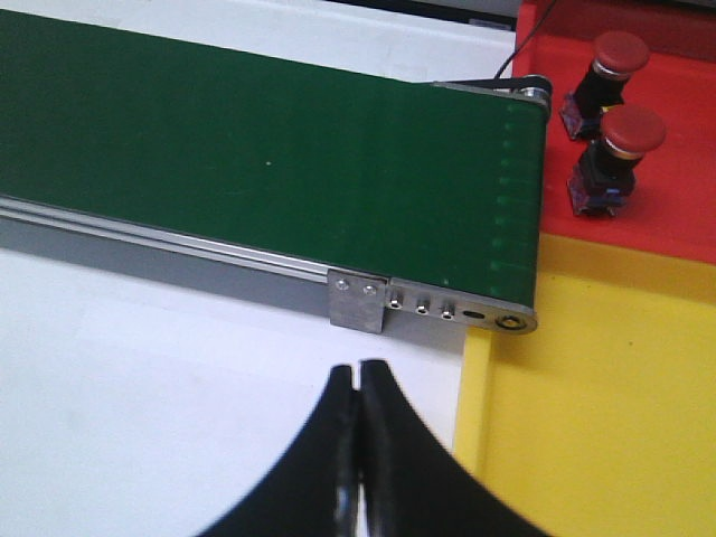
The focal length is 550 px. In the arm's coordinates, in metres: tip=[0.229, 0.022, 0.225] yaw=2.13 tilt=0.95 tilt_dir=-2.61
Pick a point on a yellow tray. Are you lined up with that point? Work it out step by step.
Yellow tray: at (587, 413)
Where the gripper would land, going straight down: below the picture
Gap right in the picture ≈ 0.137 m
Gap up in the picture ≈ 0.064 m
Picture right, in the arm's axes = (cos(yaw), sin(yaw)) = (cos(2.13), sin(2.13)) = (-0.531, 0.848)
Picture up, in the arm's axes = (-sin(yaw), cos(yaw)) = (-0.848, -0.531)
Move = gap right · picture right + gap up · picture up = 0.137 · (-0.531, 0.848) + 0.064 · (-0.848, -0.531) = (-0.127, 0.082) m
New position = tip + move = (0.229, 0.022) + (-0.127, 0.082) = (0.102, 0.104) m
Distance to move = √((-0.127)² + 0.082²) = 0.151 m
Lined up (within 0.02 m)? 0.151 ≥ 0.02, so no
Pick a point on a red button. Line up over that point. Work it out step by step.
Red button: at (620, 50)
Where the gripper would land, going straight down: below the picture
Gap right in the picture ≈ 0.183 m
Gap up in the picture ≈ 0.288 m
Picture right, in the arm's axes = (cos(yaw), sin(yaw)) = (cos(2.13), sin(2.13)) = (-0.531, 0.848)
Picture up, in the arm's axes = (-sin(yaw), cos(yaw)) = (-0.848, -0.531)
Move = gap right · picture right + gap up · picture up = 0.183 · (-0.531, 0.848) + 0.288 · (-0.848, -0.531) = (-0.341, 0.002) m
New position = tip + move = (0.229, 0.022) + (-0.341, 0.002) = (-0.112, 0.024) m
Distance to move = √((-0.341)² + 0.002²) = 0.341 m
Already lined up (within 0.02 m)? 0.341 ≥ 0.02, so no
